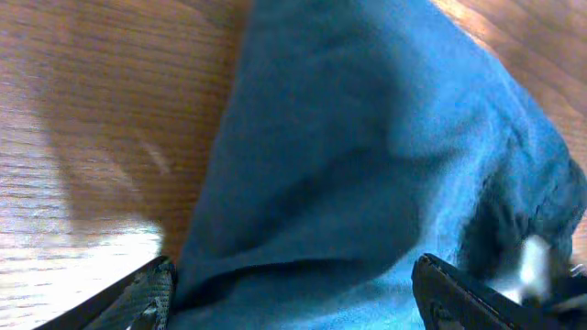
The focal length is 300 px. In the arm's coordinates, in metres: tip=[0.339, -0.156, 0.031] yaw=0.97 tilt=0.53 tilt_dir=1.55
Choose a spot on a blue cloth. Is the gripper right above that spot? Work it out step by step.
Blue cloth: at (368, 157)
Where the gripper would land: (262, 237)
Offset right in the image ≈ 0.051 m
Offset up in the image ≈ 0.029 m
Image right, in the arm's axes = (cos(yaw), sin(yaw)) = (cos(0.97), sin(0.97)) = (0.565, 0.825)
Image up, in the arm's axes = (-sin(yaw), cos(yaw)) = (-0.825, 0.565)
Move = offset right × image right + offset up × image up = 0.051 × (0.565, 0.825) + 0.029 × (-0.825, 0.565) = (0.005, 0.058) m
New position = tip + move = (0.339, -0.156) + (0.005, 0.058) = (0.344, -0.098) m
Length of the move = √(0.005² + 0.058²) = 0.058 m
Lined up (within 0.02 m)? 0.058 ≥ 0.02, so no
